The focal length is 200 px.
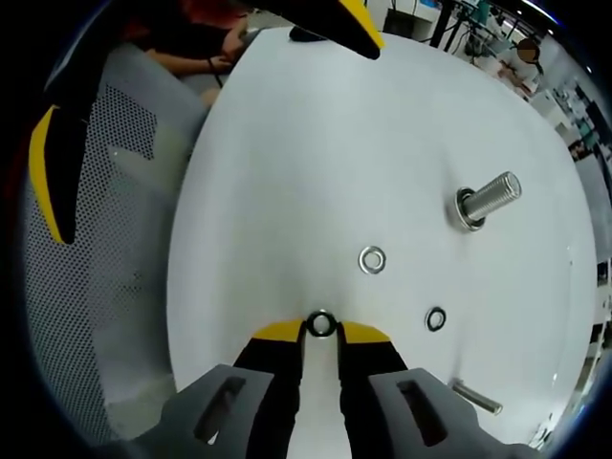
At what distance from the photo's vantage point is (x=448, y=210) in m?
0.142

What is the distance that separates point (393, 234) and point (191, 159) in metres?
0.189

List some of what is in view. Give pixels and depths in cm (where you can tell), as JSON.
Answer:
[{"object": "washer", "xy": [321, 324], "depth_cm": 12.3}, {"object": "large upright bolt", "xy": [489, 199]}, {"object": "white table", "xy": [287, 171], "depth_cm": 15.1}]

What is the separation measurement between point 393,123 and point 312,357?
21.0 cm

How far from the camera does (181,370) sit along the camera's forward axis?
0.112 m

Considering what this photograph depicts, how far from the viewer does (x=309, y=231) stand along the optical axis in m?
0.139

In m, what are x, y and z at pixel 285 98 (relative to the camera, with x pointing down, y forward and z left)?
(-0.139, 0.175, 0.028)

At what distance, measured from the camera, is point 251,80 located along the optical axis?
18.8 centimetres

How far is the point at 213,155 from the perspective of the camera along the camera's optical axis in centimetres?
15.8

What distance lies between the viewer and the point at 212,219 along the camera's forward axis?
143 millimetres

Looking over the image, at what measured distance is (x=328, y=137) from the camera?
0.524 feet

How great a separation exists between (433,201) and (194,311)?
0.207 m

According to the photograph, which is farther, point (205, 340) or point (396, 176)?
point (396, 176)

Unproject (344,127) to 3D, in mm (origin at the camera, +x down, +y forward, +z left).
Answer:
(-95, 163, -28)

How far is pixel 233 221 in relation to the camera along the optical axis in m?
0.142

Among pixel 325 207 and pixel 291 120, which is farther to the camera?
pixel 291 120

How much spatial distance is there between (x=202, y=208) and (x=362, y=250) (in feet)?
0.418
